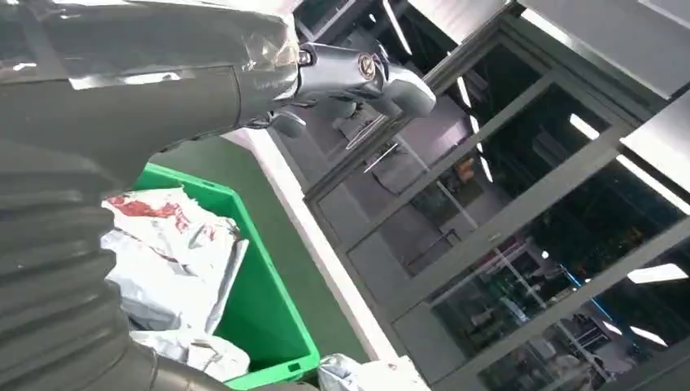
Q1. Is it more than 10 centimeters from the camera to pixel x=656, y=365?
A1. yes

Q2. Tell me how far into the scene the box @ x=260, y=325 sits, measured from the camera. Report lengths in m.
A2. Looks like 0.413 meters.

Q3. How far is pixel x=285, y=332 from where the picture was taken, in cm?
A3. It's 40.0 centimeters away.

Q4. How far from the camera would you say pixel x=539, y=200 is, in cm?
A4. 206.4 centimeters from the camera.

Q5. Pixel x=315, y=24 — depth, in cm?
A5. Estimated at 307.6 centimeters.

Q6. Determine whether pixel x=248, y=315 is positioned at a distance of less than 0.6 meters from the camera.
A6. yes

